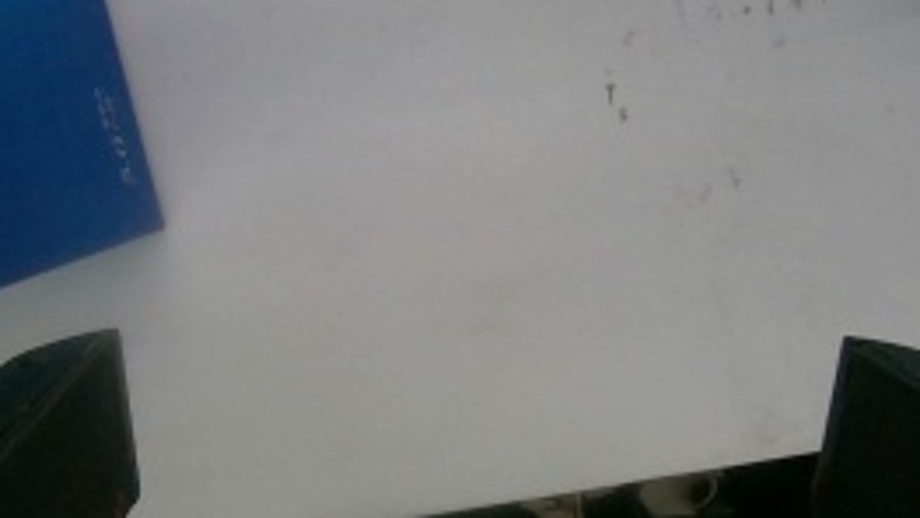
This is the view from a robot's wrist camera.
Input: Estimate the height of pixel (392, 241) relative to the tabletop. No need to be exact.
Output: About 0 cm
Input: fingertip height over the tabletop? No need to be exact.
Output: About 19 cm
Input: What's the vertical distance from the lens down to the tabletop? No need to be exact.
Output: About 30 cm
